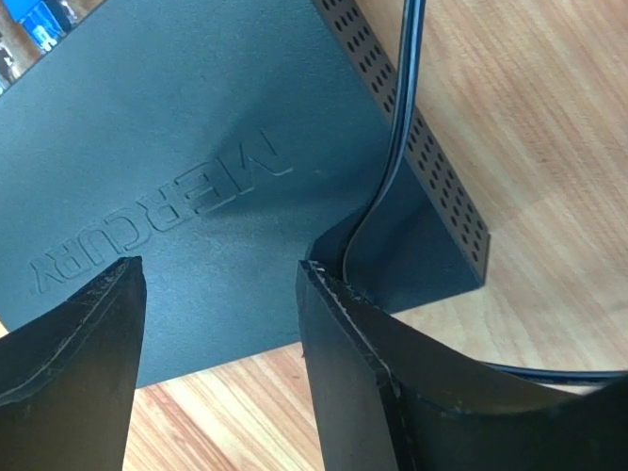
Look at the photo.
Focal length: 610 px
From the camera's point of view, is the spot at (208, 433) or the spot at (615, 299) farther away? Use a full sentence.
As for the spot at (615, 299) and the spot at (208, 433), the farther away is the spot at (208, 433).

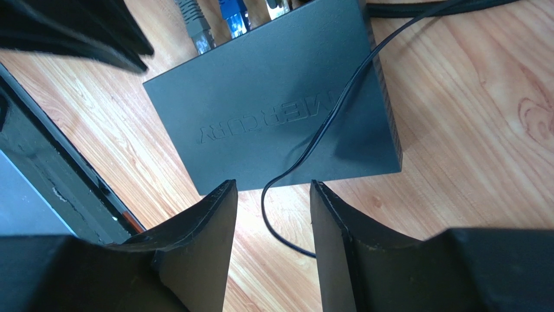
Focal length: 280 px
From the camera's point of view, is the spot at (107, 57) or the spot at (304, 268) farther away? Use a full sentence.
As for the spot at (304, 268) and the spot at (107, 57), the farther away is the spot at (304, 268).

